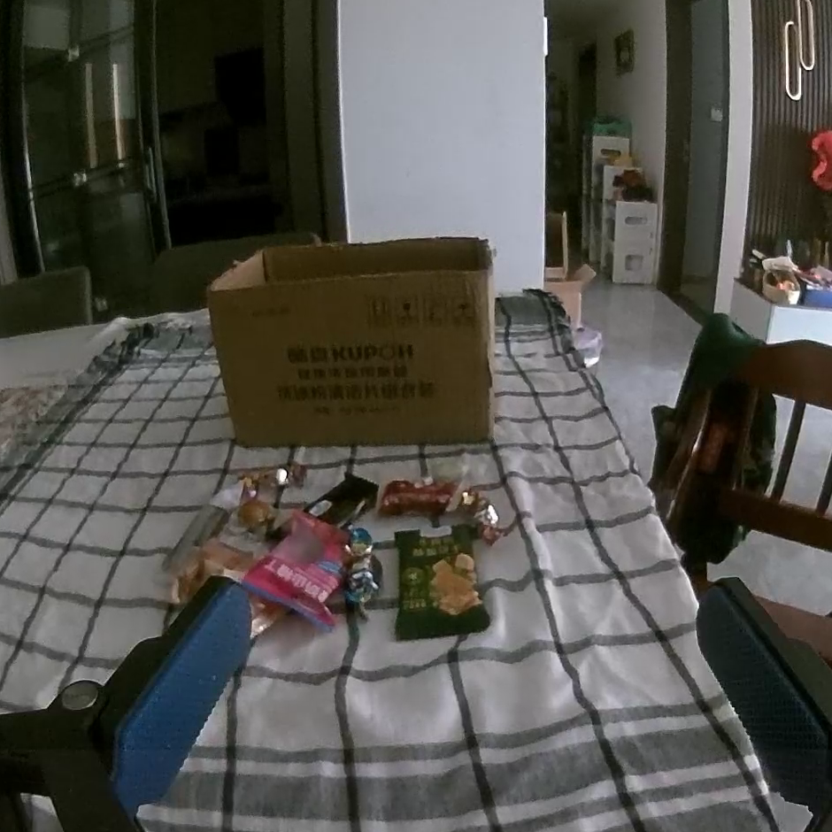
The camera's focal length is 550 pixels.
A tally swapped the sizes of the two items. Which item, the green packet near column 439, row 601 or the cardboard box near column 335, row 341, did it record as the large one?
The green packet
If someone at the camera is told to take the leftmost of the two, which do they pick, the pink packet near column 301, row 573 or the green packet near column 439, row 601?
The pink packet
Is the cardboard box near column 335, row 341 more likely than the green packet near column 439, row 601 to fit entirely within the robot hand?
No
Between the claim that the pink packet near column 301, row 573 is further left than the green packet near column 439, row 601 and the claim that the green packet near column 439, row 601 is further left than the pink packet near column 301, row 573, which is correct, the second claim or the first claim?
The first claim
